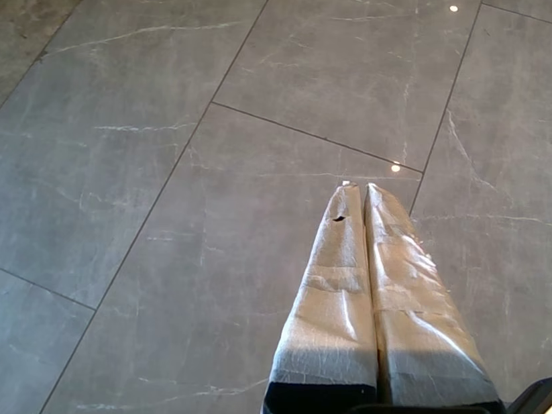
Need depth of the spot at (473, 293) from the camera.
Looking through the camera, the spot at (473, 293) is about 65.5 centimetres away.
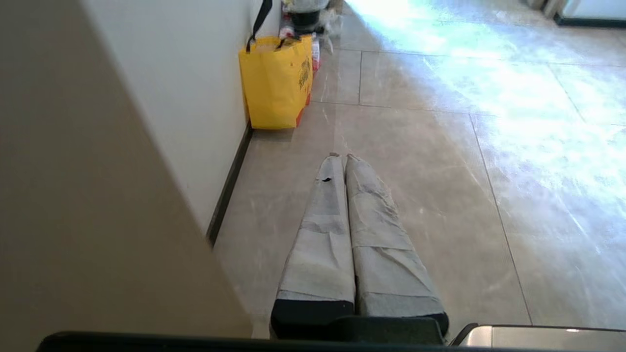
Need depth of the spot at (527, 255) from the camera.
Looking through the camera, the spot at (527, 255) is about 81.5 centimetres away.
